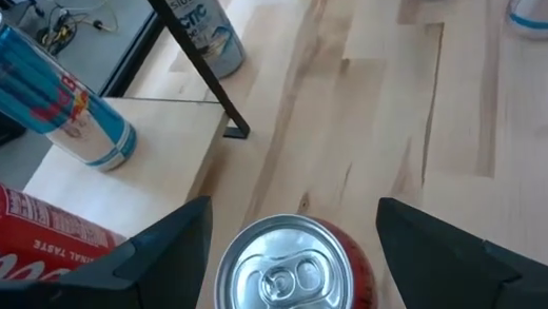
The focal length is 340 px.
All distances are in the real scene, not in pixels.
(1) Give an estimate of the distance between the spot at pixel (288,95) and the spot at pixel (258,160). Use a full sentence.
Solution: The direct distance between the spot at pixel (288,95) and the spot at pixel (258,160) works out to 0.075 m.
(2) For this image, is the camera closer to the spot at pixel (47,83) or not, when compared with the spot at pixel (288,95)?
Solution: yes
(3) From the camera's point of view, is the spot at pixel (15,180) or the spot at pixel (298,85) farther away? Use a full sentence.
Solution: Comparing the spot at pixel (15,180) and the spot at pixel (298,85), the more distant object is the spot at pixel (15,180).
